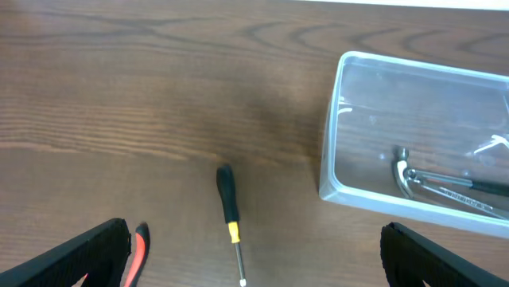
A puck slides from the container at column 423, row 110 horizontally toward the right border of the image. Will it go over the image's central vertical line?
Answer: no
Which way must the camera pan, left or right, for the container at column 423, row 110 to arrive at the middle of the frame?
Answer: right
